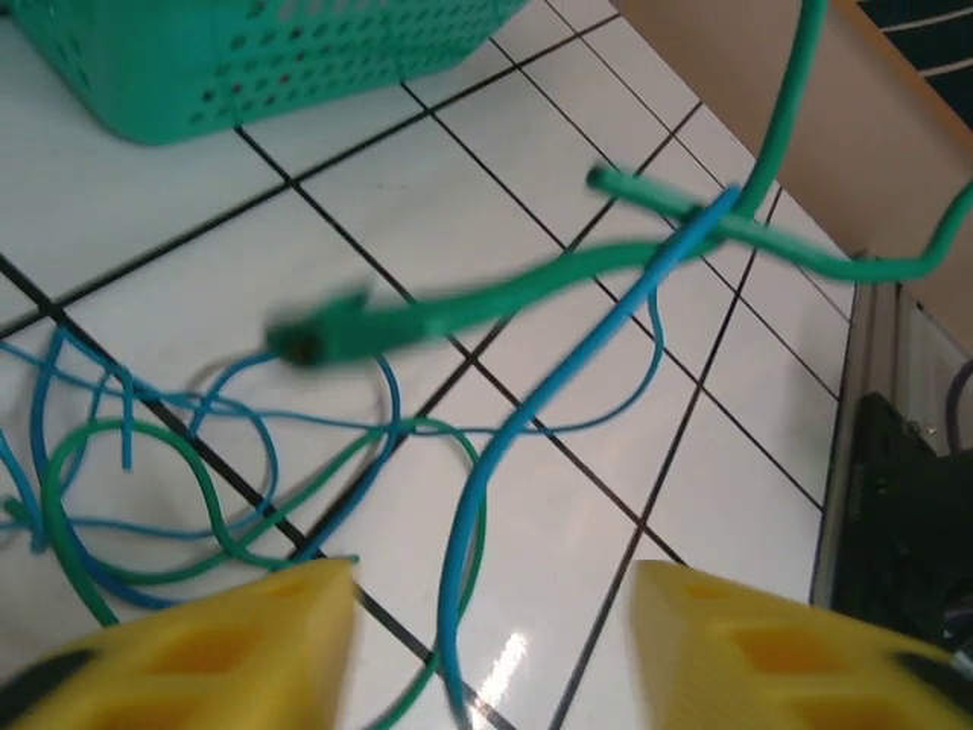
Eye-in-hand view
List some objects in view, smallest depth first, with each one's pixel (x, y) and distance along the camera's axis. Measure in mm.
- blue cable: [34, 514], 148 mm
- green cable: [52, 490], 151 mm
- green plastic basket: [154, 72], 175 mm
- blue cable: [240, 409], 186 mm
- blue cable: [351, 499], 188 mm
- blue cable: [247, 362], 193 mm
- blue cable: [659, 355], 312 mm

